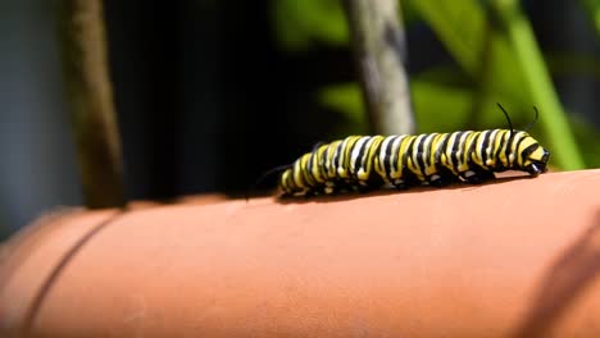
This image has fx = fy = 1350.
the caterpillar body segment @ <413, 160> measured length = 0.04 m
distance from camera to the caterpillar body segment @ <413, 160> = 0.20 m
